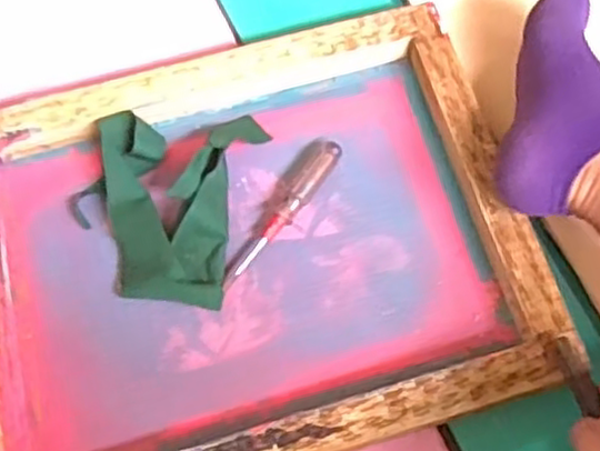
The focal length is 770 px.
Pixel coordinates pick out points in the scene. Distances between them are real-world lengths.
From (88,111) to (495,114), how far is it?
1.211 ft

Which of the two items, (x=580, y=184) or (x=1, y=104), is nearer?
(x=580, y=184)

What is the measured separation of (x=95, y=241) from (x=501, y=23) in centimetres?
42.9

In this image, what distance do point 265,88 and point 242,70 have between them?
0.086 ft

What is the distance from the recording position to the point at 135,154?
2.289 feet

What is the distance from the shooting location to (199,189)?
66.7 cm

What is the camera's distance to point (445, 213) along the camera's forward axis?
67.9 cm

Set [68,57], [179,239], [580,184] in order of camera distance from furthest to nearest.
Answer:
[68,57] > [179,239] > [580,184]

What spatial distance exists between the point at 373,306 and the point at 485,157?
0.532 feet

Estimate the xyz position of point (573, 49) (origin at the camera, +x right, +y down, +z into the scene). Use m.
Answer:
(0.234, -0.150, 0.648)

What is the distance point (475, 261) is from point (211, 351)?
0.236 metres

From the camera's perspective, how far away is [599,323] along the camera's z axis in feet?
2.106

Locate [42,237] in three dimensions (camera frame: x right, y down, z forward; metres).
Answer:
(-0.224, 0.010, 0.681)

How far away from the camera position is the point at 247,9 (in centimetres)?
77.9

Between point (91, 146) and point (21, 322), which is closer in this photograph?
point (21, 322)

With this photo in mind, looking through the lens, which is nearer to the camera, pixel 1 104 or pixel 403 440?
pixel 403 440

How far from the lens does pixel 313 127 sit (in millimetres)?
716

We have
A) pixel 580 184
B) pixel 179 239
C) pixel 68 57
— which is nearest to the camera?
pixel 580 184

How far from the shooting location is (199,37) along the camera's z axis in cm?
77.6

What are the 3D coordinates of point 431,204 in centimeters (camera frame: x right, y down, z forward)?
(11.7, -1.9, 68.4)

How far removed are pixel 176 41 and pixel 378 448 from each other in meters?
0.439

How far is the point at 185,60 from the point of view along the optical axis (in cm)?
74.1

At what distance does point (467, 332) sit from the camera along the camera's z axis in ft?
2.123
